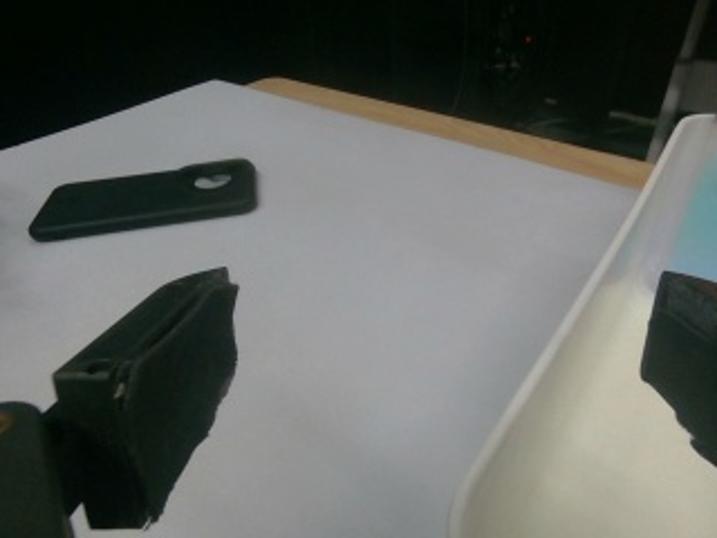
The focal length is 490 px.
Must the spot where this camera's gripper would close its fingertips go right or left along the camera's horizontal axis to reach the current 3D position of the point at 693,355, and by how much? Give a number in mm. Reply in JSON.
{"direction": "right", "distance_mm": 41}

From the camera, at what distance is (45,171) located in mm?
467

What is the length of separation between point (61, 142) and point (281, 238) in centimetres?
32.6

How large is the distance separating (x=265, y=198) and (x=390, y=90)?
134.5 centimetres

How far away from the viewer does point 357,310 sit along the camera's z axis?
289mm

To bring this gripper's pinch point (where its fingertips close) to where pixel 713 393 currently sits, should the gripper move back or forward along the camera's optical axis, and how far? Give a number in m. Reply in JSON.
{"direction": "back", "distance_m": 0.037}

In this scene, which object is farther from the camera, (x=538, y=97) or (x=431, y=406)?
(x=538, y=97)

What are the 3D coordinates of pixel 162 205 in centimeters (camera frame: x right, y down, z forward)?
(-14.9, -4.9, 38.1)

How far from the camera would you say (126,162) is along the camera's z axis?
1.557 ft

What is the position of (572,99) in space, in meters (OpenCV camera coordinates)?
(0.809, -0.640, 1.785)

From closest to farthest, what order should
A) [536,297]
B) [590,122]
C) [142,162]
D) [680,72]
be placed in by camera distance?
[536,297], [142,162], [680,72], [590,122]

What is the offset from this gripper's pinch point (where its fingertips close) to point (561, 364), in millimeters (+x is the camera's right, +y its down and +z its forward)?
(48, 24, 39)

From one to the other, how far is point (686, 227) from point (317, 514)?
242mm

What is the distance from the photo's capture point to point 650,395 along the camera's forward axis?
0.22m

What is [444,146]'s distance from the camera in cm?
45.5

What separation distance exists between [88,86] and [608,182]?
1114mm

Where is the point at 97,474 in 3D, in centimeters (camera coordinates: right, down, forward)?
(-3.4, 2.7, 6.6)

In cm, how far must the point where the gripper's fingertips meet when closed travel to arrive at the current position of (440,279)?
19.7

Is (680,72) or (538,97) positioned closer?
(680,72)

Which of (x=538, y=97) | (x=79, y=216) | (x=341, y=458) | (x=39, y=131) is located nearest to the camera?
(x=341, y=458)

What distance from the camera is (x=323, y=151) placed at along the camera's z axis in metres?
0.47

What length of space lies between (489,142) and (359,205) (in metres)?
0.20

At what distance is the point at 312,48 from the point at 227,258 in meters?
1.41

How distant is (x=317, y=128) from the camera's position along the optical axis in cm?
51.0

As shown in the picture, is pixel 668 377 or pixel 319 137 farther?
pixel 319 137

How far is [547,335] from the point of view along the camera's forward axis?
0.854 ft

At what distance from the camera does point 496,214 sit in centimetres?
35.9
